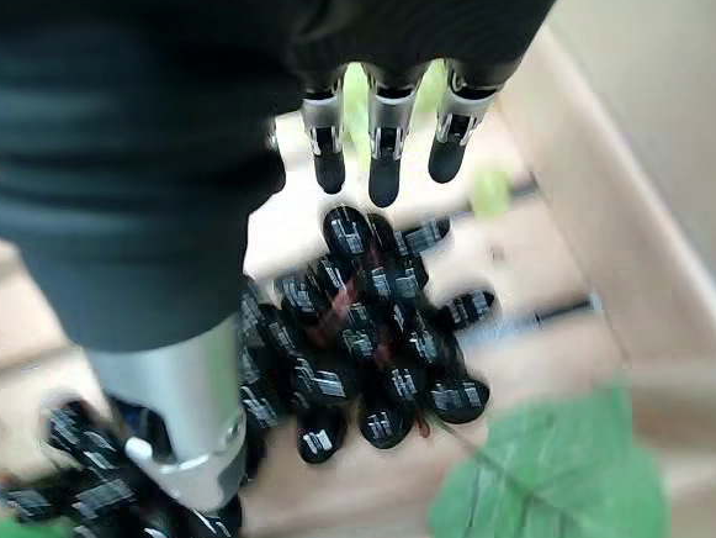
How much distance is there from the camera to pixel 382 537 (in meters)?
0.21

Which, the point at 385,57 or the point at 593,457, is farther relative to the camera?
the point at 593,457

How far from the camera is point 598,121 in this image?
221mm

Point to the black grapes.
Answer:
[364,337]

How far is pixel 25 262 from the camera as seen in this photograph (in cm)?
6.7

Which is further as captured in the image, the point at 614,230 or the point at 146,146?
the point at 614,230

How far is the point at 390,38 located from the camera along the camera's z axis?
61 mm

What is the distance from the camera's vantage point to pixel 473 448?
0.23 m

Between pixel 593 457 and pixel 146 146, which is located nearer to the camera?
pixel 146 146

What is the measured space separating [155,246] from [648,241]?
0.24 m

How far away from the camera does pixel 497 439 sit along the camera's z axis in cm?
20.9

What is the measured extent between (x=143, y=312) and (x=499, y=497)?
195 mm

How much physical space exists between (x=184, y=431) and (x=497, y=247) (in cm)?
22.5

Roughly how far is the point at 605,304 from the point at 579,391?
5.8cm

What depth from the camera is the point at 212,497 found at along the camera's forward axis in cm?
13.6

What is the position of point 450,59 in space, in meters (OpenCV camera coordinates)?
(0.017, -0.039, 0.076)

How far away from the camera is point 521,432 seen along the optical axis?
20.6 cm

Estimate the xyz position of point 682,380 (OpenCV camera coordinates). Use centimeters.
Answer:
(16.4, 5.7, 20.3)
